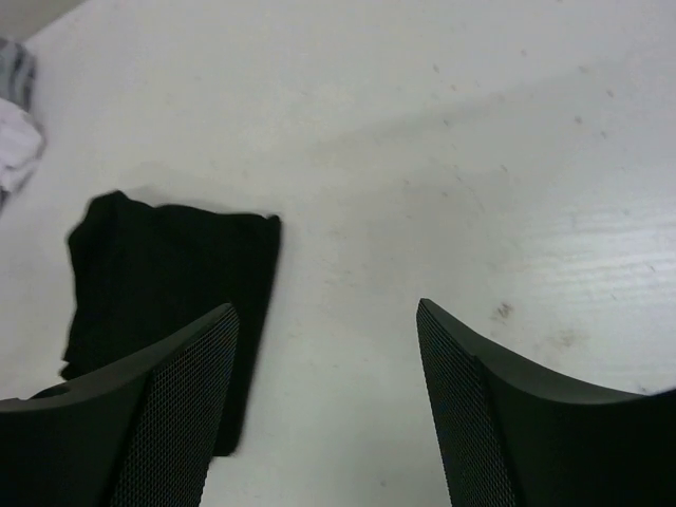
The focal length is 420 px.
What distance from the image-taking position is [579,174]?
21.4 cm

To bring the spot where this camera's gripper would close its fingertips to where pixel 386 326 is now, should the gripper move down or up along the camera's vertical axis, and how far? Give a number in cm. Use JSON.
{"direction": "down", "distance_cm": 2.2}

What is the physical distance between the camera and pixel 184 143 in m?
0.381

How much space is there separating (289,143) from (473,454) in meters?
0.271

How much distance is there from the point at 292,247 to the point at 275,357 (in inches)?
3.02

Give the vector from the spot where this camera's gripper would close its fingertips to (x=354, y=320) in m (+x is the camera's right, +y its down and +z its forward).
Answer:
(0.014, 0.020, 0.111)

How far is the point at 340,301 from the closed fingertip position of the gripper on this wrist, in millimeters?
119

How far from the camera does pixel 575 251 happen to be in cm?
20.8

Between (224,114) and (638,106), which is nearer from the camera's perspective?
(638,106)

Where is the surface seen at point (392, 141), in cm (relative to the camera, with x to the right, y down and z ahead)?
(3.5, -7.6, 27.3)

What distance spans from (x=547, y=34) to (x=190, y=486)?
0.911 ft

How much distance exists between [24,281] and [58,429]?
0.531 metres

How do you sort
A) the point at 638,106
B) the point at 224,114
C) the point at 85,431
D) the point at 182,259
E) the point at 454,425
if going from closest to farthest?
the point at 85,431
the point at 454,425
the point at 638,106
the point at 182,259
the point at 224,114

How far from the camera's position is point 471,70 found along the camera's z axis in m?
0.255

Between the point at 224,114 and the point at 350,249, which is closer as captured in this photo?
the point at 350,249

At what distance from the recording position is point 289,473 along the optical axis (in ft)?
0.854

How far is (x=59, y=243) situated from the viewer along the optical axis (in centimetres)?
45.4

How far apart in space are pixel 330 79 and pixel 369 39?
0.039 metres

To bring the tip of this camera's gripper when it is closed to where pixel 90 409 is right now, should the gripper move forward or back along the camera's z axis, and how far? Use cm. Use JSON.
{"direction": "back", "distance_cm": 8.5}

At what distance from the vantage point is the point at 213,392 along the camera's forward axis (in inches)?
4.77

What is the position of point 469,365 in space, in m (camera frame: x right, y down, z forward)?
(0.028, 0.024, 0.090)

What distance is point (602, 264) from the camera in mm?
201

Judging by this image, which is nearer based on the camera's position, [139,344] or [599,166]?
[599,166]

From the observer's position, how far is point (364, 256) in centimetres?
26.6

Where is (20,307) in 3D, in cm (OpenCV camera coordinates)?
(-36.4, 5.8, 46.8)

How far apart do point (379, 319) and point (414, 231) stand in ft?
0.187

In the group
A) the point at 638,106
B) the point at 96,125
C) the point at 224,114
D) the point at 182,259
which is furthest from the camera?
the point at 96,125
